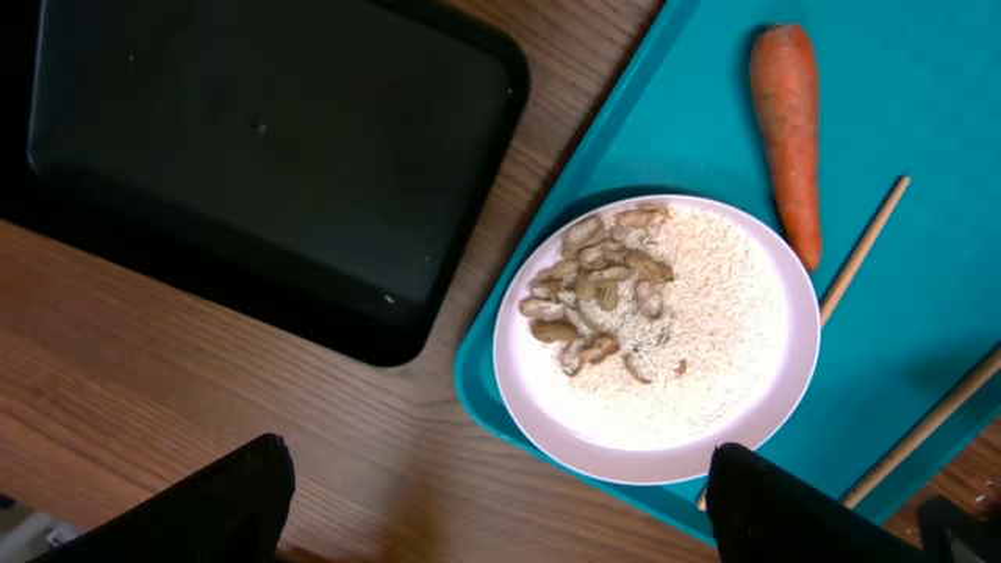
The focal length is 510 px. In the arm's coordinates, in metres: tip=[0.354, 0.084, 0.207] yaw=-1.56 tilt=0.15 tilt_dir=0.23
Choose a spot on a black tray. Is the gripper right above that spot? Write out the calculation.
Black tray: at (255, 141)
Spot straight below the gripper: (513, 228)
Error right in the picture ≈ -0.145 m
Error up in the picture ≈ 0.048 m
Picture right, in the arm's axes = (cos(yaw), sin(yaw)) = (cos(-1.56), sin(-1.56)) = (0.011, -1.000)
Picture up, in the arm's axes = (-sin(yaw), cos(yaw)) = (1.000, 0.011)
Move = error right × picture right + error up × picture up = -0.145 × (0.011, -1.000) + 0.048 × (1.000, 0.011) = (0.046, 0.146) m
Goal = tip + move = (0.354, 0.084) + (0.046, 0.146) = (0.400, 0.230) m
Length of the move = √(0.046² + 0.146²) = 0.153 m
Lined up (within 0.02 m)? 0.153 ≥ 0.02, so no
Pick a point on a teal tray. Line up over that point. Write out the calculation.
Teal tray: at (909, 53)
Spot straight below the gripper: (513, 228)
Error right in the picture ≈ 0.198 m
Error up in the picture ≈ 0.095 m
Picture right, in the arm's axes = (cos(yaw), sin(yaw)) = (cos(-1.56), sin(-1.56)) = (0.011, -1.000)
Picture up, in the arm's axes = (-sin(yaw), cos(yaw)) = (1.000, 0.011)
Move = error right × picture right + error up × picture up = 0.198 × (0.011, -1.000) + 0.095 × (1.000, 0.011) = (0.097, -0.197) m
Goal = tip + move = (0.354, 0.084) + (0.097, -0.197) = (0.451, -0.113) m
Length of the move = √(0.097² + (-0.197)²) = 0.220 m
Lined up to begin with (within 0.02 m)? 0.220 ≥ 0.02, so no
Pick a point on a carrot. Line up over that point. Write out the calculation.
Carrot: at (784, 60)
Spot straight below the gripper: (513, 228)
Error right in the picture ≈ 0.126 m
Error up in the picture ≈ 0.089 m
Picture right, in the arm's axes = (cos(yaw), sin(yaw)) = (cos(-1.56), sin(-1.56)) = (0.011, -1.000)
Picture up, in the arm's axes = (-sin(yaw), cos(yaw)) = (1.000, 0.011)
Move = error right × picture right + error up × picture up = 0.126 × (0.011, -1.000) + 0.089 × (1.000, 0.011) = (0.090, -0.125) m
Goal = tip + move = (0.354, 0.084) + (0.090, -0.125) = (0.444, -0.041) m
Length of the move = √(0.090² + (-0.125)²) = 0.154 m
Lined up to begin with (within 0.02 m)? 0.154 ≥ 0.02, so no
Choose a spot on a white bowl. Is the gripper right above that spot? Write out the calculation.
White bowl: at (627, 466)
Spot straight below the gripper: (513, 228)
Error right in the picture ≈ 0.076 m
Error up in the picture ≈ -0.152 m
Picture right, in the arm's axes = (cos(yaw), sin(yaw)) = (cos(-1.56), sin(-1.56)) = (0.011, -1.000)
Picture up, in the arm's axes = (-sin(yaw), cos(yaw)) = (1.000, 0.011)
Move = error right × picture right + error up × picture up = 0.076 × (0.011, -1.000) + (-0.152) × (1.000, 0.011) = (-0.151, -0.078) m
Goal = tip + move = (0.354, 0.084) + (-0.151, -0.078) = (0.203, 0.006) m
Length of the move = √((-0.151)² + (-0.078)²) = 0.170 m
Lined up (within 0.02 m)? 0.170 ≥ 0.02, so no
